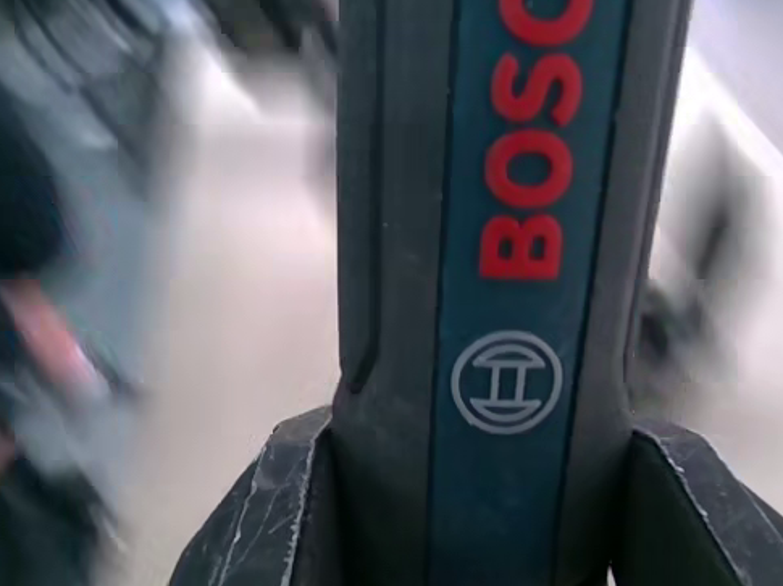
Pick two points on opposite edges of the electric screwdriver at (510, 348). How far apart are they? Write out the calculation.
Physical size ≈ 3.1 cm
Edge pixels: (341, 344), (627, 351)
Size in the image = √((627 − 341)² + (351 − 344)²) = 286 px
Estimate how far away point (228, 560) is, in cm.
6.0
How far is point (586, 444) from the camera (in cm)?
7.0
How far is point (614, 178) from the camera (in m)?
0.060
